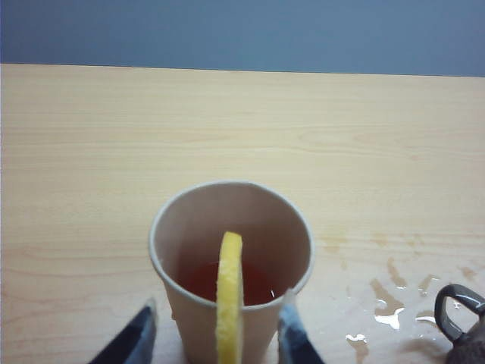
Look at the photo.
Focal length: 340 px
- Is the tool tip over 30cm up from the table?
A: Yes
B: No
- B
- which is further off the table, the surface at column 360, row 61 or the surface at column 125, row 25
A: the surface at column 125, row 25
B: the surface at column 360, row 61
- A
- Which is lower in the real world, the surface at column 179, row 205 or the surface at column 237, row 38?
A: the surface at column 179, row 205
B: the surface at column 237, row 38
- B
